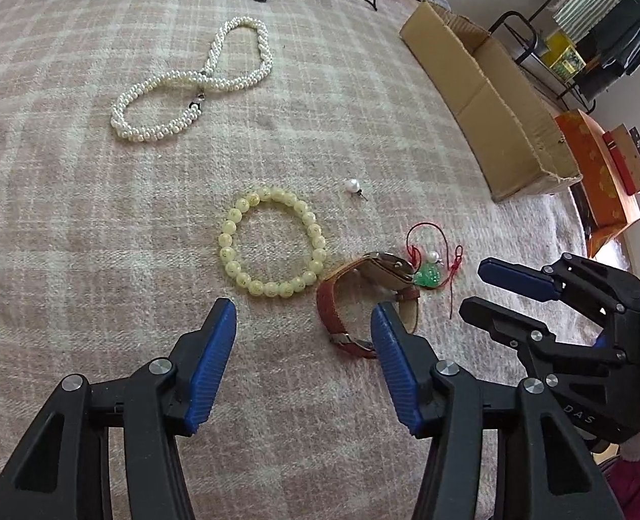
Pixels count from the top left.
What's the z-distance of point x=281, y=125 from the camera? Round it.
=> about 19 cm
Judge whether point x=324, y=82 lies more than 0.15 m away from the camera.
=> yep
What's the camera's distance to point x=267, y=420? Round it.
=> about 14 cm
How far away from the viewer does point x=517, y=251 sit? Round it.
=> about 26 cm
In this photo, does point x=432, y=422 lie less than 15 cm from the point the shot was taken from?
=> yep
